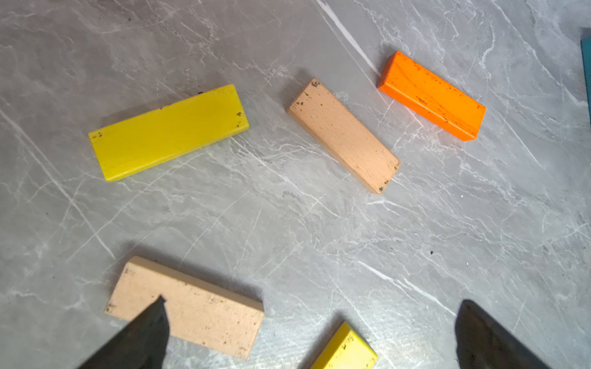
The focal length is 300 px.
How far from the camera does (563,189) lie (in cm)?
26.2

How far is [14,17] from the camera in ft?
0.60

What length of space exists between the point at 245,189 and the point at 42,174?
121 mm

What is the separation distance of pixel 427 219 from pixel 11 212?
278 millimetres

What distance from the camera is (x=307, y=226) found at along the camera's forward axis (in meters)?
0.22

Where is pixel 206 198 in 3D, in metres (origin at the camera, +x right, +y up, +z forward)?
(-0.060, -0.008, 0.207)

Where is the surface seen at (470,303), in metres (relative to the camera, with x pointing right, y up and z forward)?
(0.056, -0.035, 0.095)

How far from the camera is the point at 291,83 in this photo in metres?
0.21

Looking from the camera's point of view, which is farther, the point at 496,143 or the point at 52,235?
the point at 496,143

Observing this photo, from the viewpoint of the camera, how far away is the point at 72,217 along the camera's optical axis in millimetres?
194

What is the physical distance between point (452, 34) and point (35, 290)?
0.34 meters

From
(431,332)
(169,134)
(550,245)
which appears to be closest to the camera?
(169,134)

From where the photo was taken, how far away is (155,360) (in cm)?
9.3

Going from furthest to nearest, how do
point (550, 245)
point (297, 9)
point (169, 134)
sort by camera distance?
point (550, 245), point (297, 9), point (169, 134)

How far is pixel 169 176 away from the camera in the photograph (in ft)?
0.67

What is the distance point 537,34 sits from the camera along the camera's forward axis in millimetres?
254

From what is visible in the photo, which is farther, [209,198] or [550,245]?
[550,245]

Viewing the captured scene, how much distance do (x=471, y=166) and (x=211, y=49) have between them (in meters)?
0.23

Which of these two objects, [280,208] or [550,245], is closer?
[280,208]

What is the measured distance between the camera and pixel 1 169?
18.7 centimetres

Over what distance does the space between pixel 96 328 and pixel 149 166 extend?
9.7cm

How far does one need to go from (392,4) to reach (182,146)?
0.640 feet

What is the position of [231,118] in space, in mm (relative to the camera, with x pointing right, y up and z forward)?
(-41, 41, 194)
